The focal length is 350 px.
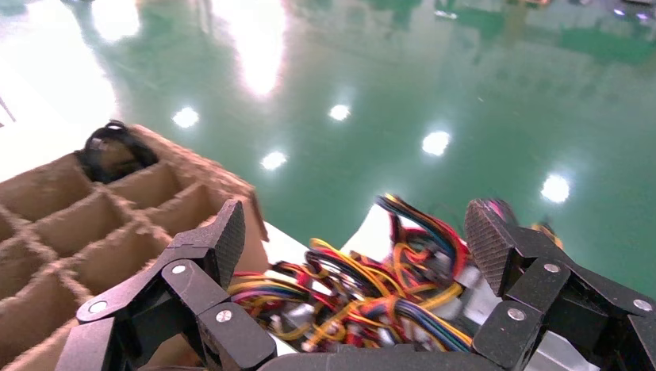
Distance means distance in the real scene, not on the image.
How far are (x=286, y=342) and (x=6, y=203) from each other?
397 millimetres

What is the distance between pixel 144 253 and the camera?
1.388ft

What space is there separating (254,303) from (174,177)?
25.5cm

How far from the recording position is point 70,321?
0.37 meters

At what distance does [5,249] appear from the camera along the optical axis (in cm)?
37.7

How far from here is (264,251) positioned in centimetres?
46.5

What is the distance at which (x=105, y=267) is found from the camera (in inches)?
15.26

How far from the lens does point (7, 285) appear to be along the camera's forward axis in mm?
392

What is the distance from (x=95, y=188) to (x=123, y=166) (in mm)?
54

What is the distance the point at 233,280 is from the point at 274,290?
53 mm

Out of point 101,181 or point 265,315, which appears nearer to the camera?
point 265,315

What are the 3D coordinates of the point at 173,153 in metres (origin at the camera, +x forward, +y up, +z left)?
(0.474, 0.044, 0.212)

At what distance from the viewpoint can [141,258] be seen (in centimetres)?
42.3

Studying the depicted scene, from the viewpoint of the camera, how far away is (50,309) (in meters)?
0.36

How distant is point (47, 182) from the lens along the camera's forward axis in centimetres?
46.0

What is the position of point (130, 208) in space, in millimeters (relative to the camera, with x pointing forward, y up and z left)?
(416, -27, 238)

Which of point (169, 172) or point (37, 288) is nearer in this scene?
point (37, 288)

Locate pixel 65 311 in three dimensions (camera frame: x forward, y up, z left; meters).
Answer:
(0.376, -0.138, 0.288)

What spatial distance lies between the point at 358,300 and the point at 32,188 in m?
0.45

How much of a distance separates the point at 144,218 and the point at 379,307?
11.19 inches

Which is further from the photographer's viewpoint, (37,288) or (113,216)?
(113,216)
